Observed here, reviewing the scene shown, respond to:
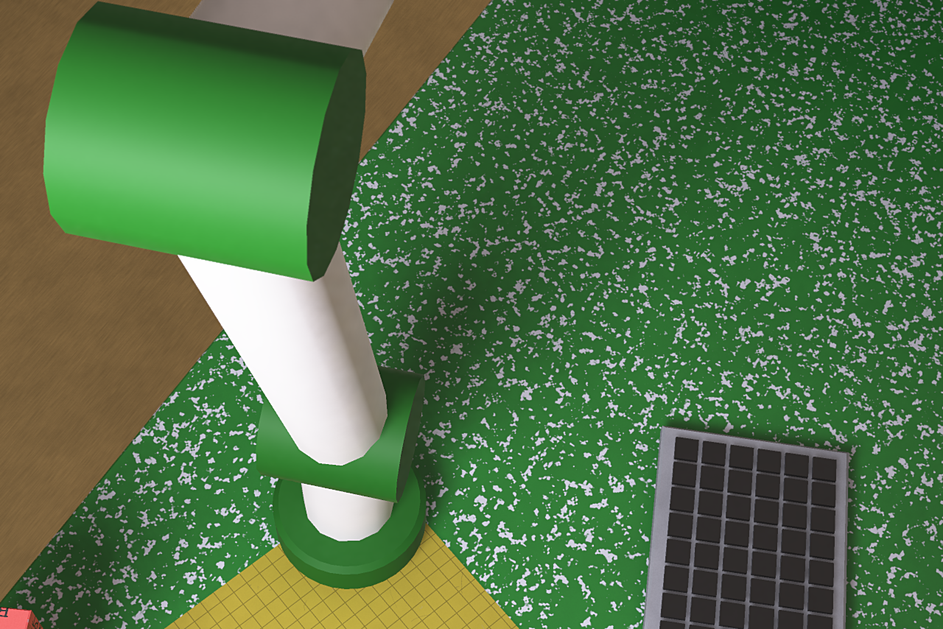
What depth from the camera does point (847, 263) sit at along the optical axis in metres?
1.141

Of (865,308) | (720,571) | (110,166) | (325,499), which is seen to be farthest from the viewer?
(865,308)

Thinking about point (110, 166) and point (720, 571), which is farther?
point (720, 571)

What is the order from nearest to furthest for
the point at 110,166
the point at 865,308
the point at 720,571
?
the point at 110,166
the point at 720,571
the point at 865,308

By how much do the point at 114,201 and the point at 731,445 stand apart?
656 mm

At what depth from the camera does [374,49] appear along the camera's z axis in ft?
6.624

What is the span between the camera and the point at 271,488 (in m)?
1.032

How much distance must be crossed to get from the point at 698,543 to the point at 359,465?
0.266 meters

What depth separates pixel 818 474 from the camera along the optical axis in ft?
3.387

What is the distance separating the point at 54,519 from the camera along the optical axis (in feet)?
5.467

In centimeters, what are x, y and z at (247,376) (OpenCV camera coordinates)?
(-15.9, 4.4, 107.5)

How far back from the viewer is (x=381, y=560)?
97.2 cm

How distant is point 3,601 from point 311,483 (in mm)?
249

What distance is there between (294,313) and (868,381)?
618mm

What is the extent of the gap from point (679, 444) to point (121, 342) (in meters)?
0.928

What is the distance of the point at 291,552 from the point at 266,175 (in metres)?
0.563

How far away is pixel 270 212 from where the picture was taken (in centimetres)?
45.7

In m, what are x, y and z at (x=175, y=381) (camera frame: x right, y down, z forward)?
(-0.344, 0.078, 1.758)

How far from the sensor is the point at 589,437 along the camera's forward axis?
106.0 centimetres

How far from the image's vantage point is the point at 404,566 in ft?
3.285

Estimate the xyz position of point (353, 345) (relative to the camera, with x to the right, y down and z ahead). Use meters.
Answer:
(-0.054, 0.014, 0.686)

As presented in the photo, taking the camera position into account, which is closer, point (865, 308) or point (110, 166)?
point (110, 166)
